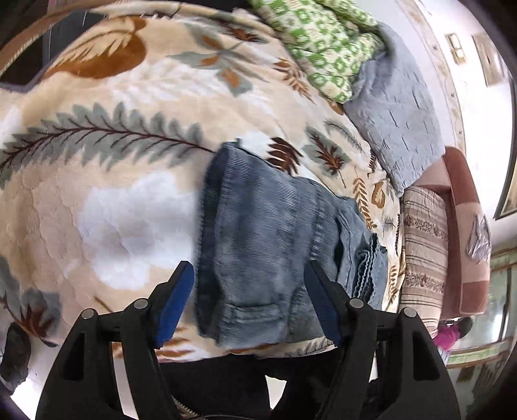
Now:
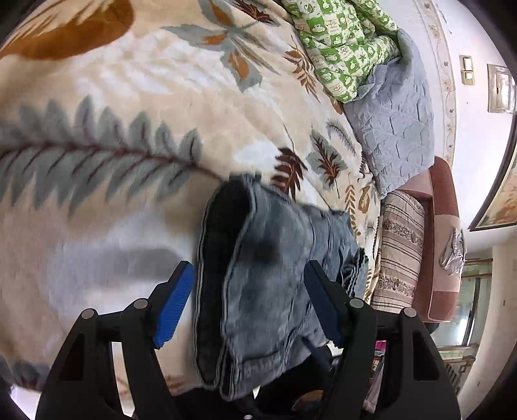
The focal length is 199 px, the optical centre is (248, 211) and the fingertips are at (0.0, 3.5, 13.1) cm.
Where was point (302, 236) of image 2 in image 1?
[283, 187]
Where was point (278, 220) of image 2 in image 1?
[257, 171]
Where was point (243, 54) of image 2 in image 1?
[234, 69]
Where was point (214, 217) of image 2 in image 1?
[211, 177]
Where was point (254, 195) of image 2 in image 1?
[234, 151]
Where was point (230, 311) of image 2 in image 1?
[223, 251]
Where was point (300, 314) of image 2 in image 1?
[298, 271]
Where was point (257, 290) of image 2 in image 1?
[247, 236]
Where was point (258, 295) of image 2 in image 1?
[249, 241]
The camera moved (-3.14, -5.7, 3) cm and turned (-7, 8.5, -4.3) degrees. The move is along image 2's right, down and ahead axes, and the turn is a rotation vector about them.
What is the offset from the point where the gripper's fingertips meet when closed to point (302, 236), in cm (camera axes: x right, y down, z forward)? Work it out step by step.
Same point in image 1: (283, 187)
Lens distortion: small
With the camera's turn undone = (283, 187) rotated by (7, -8.5, 4.3) degrees = (256, 164)
Shift in y = 164 − 236 = -72 px
Pixels from centre = 164 − 211 = -47 px
Depth = (focal length × move down − pixels from centre × move ahead) / shift = (199 × (-5.7) − (-47) × 3) / (-72) = (-1134.3 − (-141)) / (-72) = -993.3 / (-72) = 13.8 cm
Right of the camera ≈ 3.9 cm
Down from the camera ≈ 1.8 cm
From the fingertips = (right, down, depth) − fingertips = (3.9, 1.8, 13.8) − (0.0, 3.5, 13.1) = (3.9, -1.7, 0.7) cm
Is that point where the fingertips would close? maybe
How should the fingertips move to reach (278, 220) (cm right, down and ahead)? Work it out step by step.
Same point in image 1: (257, 171)
Lens distortion: small
With the camera's turn undone = (257, 171) rotated by (7, -8.5, 4.3) degrees = (231, 144)
Shift in y = 144 − 220 = -76 px
Pixels from centre = 144 − 211 = -67 px
Depth = (focal length × move down − pixels from centre × move ahead) / shift = (199 × (-5.7) − (-67) × 3) / (-76) = (-1134.3 − (-201)) / (-76) = -933.3 / (-76) = 12.3 cm
Right of the camera = (x − centre x) × depth / focal length = (278 − 248) × 12.3 / 199 = 1.9 cm
Down from the camera = (y − centre y) × depth / focal length = (220 − 211) × 12.3 / 199 = 0.6 cm
From the fingertips = (right, down, depth) − fingertips = (1.9, 0.6, 12.3) − (0.0, 3.5, 13.1) = (1.9, -2.9, -0.8) cm
Is that point where the fingertips would close? no
